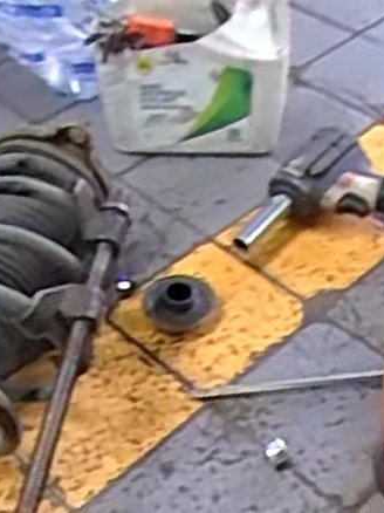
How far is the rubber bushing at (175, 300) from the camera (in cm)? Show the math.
Edge pixels: (142, 304), (218, 304)
True size ≈ 7.4 cm
Size in pixels = 218 - 142 = 76 px
Focal length ≈ 850 px
Distance = focal length × true size / size in pixels = 850 × 7.4 / 76 = 82.8 cm
